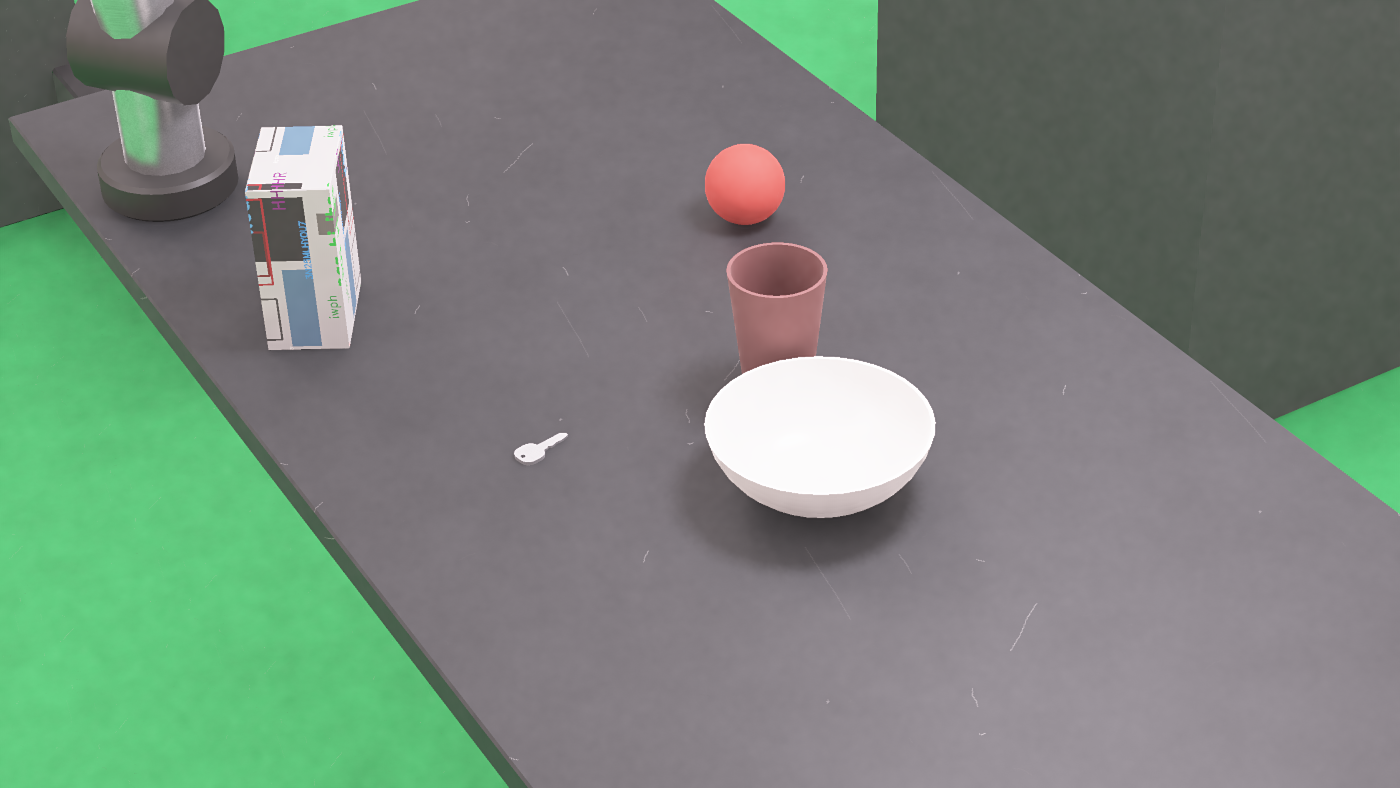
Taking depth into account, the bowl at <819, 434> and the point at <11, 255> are 193 cm apart.
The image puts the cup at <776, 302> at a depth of 199 cm.
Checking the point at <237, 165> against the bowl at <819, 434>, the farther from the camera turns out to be the point at <237, 165>.
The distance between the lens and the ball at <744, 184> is 223 cm.
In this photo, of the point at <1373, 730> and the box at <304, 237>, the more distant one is the box at <304, 237>.
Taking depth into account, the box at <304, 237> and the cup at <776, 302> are 39 cm apart.
